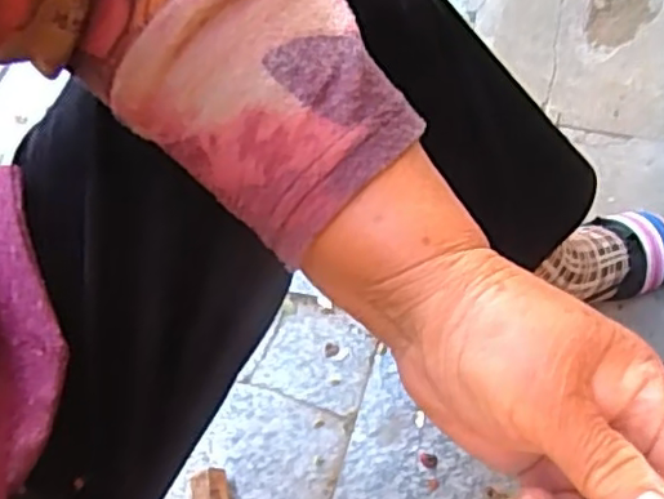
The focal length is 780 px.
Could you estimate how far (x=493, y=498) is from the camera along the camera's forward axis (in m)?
0.716

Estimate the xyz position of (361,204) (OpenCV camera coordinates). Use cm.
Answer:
(1.2, -1.6, 27.9)

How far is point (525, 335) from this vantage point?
245 millimetres

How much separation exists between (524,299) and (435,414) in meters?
0.059

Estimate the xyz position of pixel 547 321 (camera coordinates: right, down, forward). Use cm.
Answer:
(7.1, 2.4, 24.8)

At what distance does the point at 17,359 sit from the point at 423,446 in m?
0.451

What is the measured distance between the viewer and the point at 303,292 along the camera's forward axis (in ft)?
2.895

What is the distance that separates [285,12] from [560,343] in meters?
0.157

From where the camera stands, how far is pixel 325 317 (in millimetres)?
862

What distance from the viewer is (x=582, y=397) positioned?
9.39 inches

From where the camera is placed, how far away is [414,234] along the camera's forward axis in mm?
274

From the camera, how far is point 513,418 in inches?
9.48

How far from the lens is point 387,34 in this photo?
1.263ft

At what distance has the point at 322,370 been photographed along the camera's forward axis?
832mm

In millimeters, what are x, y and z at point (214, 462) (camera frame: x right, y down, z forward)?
(-111, 212, 804)
